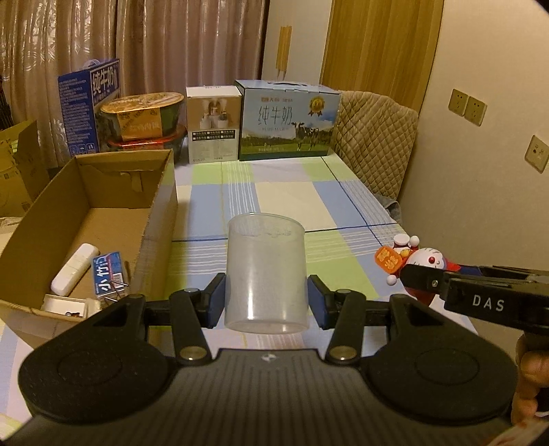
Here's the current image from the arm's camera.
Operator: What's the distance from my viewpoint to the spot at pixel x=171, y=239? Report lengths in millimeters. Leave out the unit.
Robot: 418
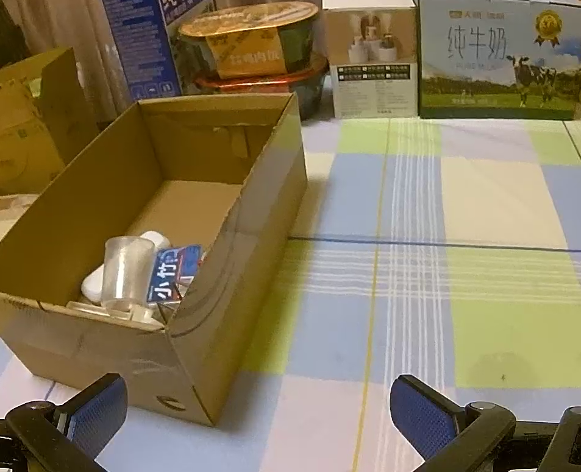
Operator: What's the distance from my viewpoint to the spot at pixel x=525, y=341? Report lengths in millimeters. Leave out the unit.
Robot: 365
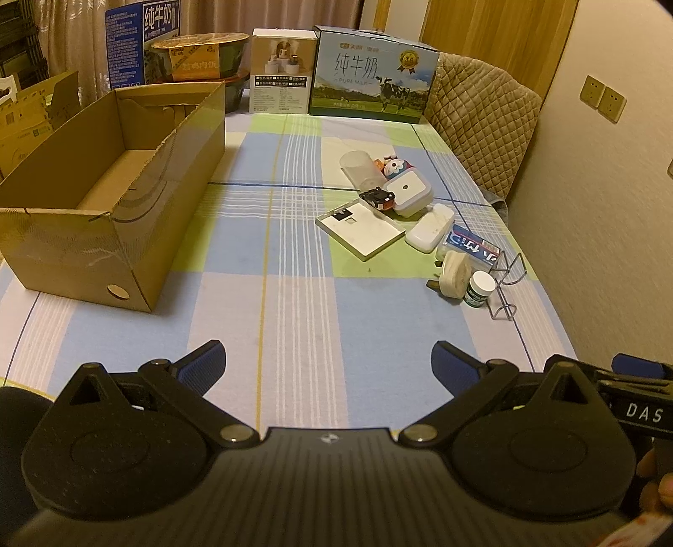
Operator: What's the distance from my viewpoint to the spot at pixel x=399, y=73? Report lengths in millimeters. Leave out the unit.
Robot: 590
